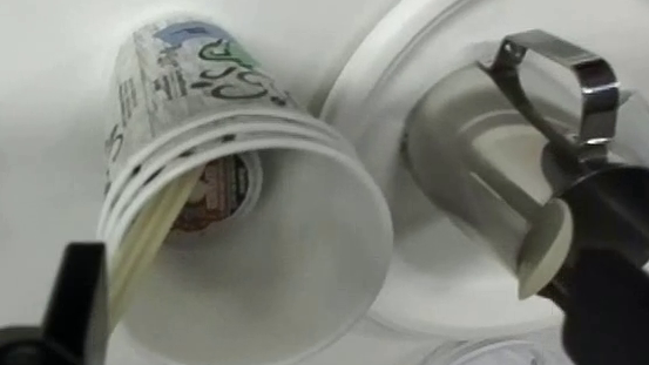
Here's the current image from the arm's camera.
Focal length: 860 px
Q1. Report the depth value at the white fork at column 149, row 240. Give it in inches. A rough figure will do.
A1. 10 inches.

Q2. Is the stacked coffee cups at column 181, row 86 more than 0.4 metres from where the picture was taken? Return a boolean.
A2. False

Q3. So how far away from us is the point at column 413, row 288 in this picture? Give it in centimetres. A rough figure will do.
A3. 46 centimetres.

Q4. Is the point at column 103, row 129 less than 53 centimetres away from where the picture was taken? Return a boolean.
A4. True

